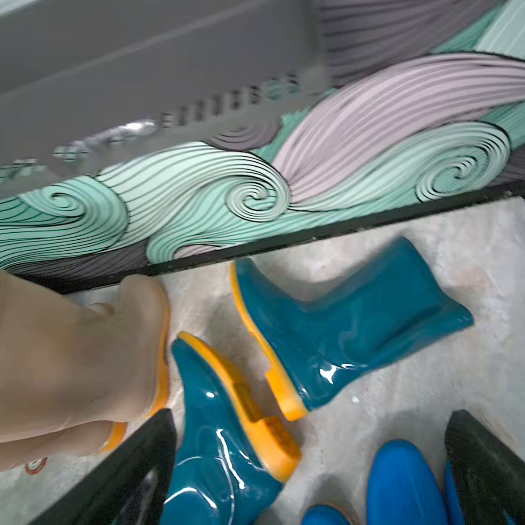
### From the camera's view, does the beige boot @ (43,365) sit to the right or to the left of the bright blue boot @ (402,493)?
left

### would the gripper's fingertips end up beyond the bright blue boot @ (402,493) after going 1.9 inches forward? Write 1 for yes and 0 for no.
0

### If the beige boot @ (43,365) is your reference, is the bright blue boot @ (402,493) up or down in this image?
down

